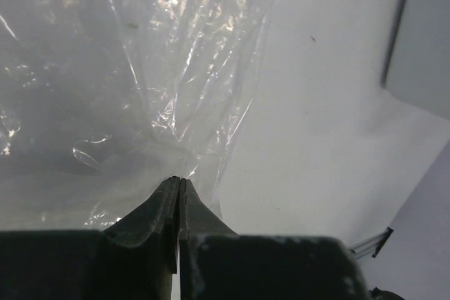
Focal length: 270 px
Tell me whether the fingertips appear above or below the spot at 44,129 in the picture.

below

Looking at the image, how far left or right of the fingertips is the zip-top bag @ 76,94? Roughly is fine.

2 in to the left

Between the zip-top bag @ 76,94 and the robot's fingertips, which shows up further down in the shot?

the robot's fingertips

